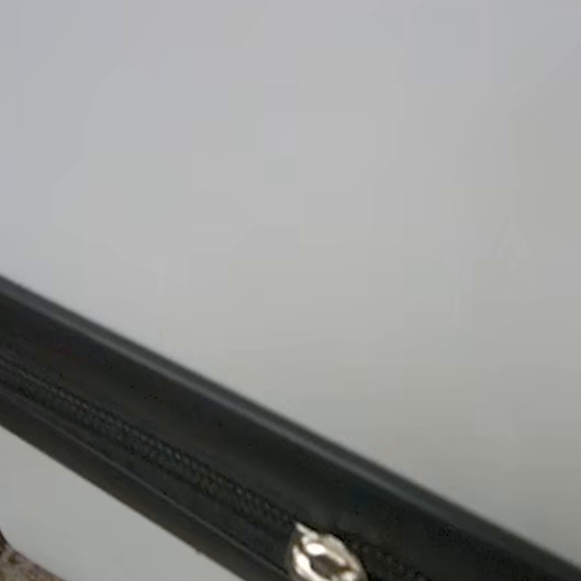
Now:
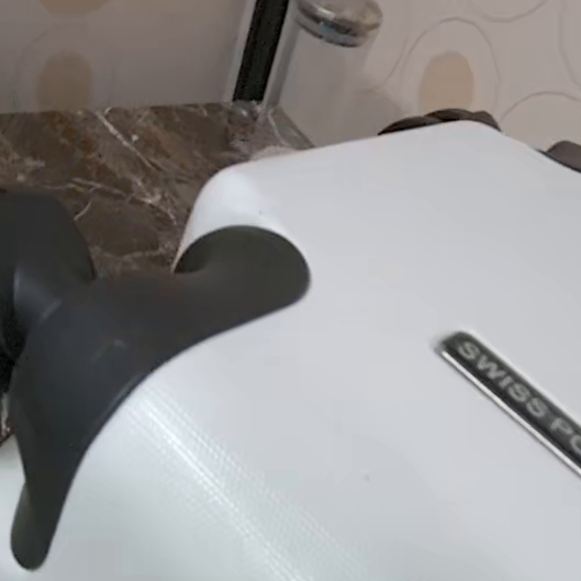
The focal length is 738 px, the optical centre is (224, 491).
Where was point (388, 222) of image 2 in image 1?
out of view
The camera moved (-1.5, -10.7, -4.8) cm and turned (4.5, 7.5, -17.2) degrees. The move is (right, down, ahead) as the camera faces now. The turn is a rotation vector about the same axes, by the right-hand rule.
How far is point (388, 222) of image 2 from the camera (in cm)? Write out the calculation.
In image 1: out of view, so can't triangulate
Depth by eye ~ 20.8 cm
